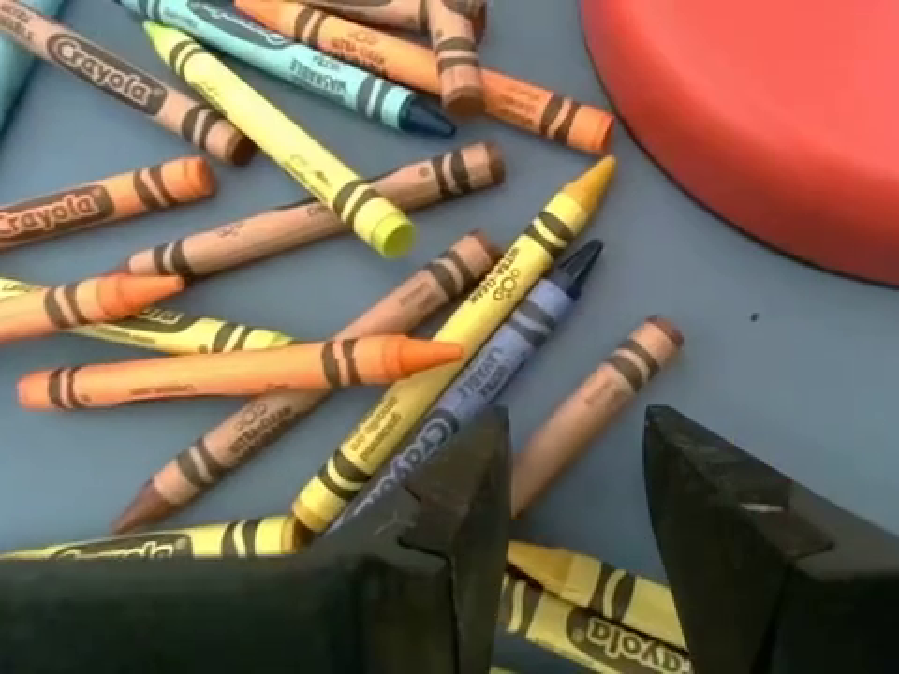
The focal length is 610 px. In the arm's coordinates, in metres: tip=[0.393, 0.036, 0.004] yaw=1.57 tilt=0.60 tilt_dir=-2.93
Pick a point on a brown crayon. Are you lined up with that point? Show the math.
Brown crayon: at (594, 407)
Where the gripper would land if lowered straight down: (585, 441)
Gap right in the picture ≈ 0.002 m
Gap up in the picture ≈ 0.006 m
Picture right, in the arm's axes = (cos(yaw), sin(yaw)) = (cos(1.57), sin(1.57)) = (0.001, 1.000)
Picture up, in the arm's axes = (-sin(yaw), cos(yaw)) = (-1.000, 0.001)
Move = gap right × picture right + gap up × picture up = 0.002 × (0.001, 1.000) + 0.006 × (-1.000, 0.001) = (-0.006, 0.002) m
New position = tip + move = (0.393, 0.036) + (-0.006, 0.002) = (0.387, 0.038) m
Length of the move = √((-0.006)² + 0.002²) = 0.006 m
Lined up (within 0.02 m)? 0.006 < 0.02, so yes
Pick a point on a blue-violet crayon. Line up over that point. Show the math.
Blue-violet crayon: at (486, 366)
Where the gripper would land if lowered straight down: (585, 441)
Gap right in the picture ≈ -0.018 m
Gap up in the picture ≈ 0.014 m
Picture right, in the arm's axes = (cos(yaw), sin(yaw)) = (cos(1.57), sin(1.57)) = (0.001, 1.000)
Picture up, in the arm's axes = (-sin(yaw), cos(yaw)) = (-1.000, 0.001)
Move = gap right × picture right + gap up × picture up = -0.018 × (0.001, 1.000) + 0.014 × (-1.000, 0.001) = (-0.014, -0.018) m
New position = tip + move = (0.393, 0.036) + (-0.014, -0.018) = (0.379, 0.018) m
Length of the move = √((-0.014)² + (-0.018)²) = 0.023 m
Lined up before moving (within 0.02 m)? 0.023 ≥ 0.02, so no
